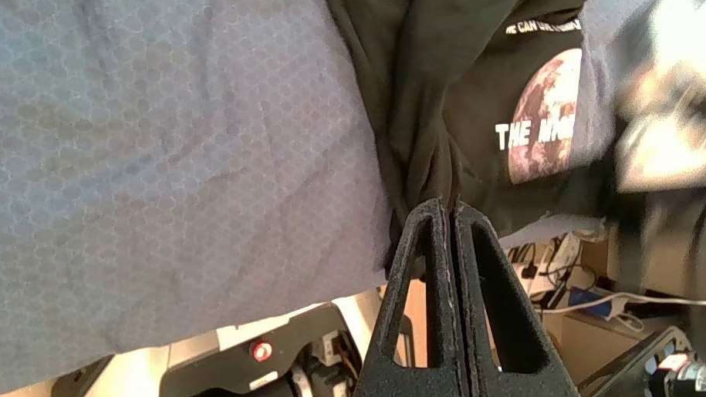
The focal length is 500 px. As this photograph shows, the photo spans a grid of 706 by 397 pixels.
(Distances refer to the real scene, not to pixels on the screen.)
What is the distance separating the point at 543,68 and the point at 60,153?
0.306m

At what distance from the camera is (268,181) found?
0.931ft

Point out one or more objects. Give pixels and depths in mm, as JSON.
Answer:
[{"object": "garment", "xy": [463, 63], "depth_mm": 308}]

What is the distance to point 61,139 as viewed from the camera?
231mm

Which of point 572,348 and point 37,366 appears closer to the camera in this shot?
point 37,366

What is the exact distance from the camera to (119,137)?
241mm

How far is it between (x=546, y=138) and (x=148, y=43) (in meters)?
0.291

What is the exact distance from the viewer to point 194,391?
0.630m

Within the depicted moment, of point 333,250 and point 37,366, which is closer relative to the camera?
point 37,366

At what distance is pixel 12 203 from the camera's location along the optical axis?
0.740 ft

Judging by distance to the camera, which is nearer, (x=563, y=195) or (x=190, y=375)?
(x=563, y=195)

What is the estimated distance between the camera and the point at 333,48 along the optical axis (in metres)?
0.290

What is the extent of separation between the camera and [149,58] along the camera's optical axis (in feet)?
0.804

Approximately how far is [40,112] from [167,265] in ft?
0.294

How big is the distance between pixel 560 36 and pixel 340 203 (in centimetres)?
20.6

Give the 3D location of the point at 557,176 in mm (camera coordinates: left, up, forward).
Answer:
(-177, 19, 422)

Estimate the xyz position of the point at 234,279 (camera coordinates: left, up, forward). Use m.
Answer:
(0.068, -0.047, 0.295)

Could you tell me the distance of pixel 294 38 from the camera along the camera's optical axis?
10.94 inches
